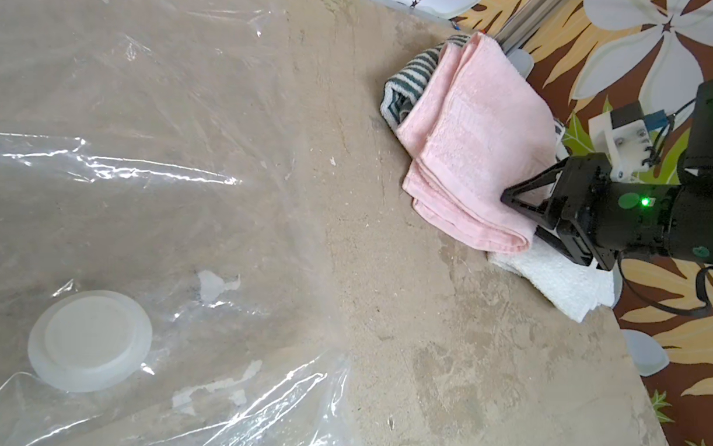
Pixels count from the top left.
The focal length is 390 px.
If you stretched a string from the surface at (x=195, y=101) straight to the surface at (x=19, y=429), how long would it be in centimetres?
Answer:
23.8 cm
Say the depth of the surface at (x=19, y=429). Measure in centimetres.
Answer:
19.1 cm
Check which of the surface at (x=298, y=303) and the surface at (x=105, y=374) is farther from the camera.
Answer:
the surface at (x=298, y=303)
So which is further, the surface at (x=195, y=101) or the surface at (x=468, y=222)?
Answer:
the surface at (x=468, y=222)
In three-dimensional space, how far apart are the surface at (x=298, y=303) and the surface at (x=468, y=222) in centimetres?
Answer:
21.7 cm
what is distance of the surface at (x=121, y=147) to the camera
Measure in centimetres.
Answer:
28.1 cm
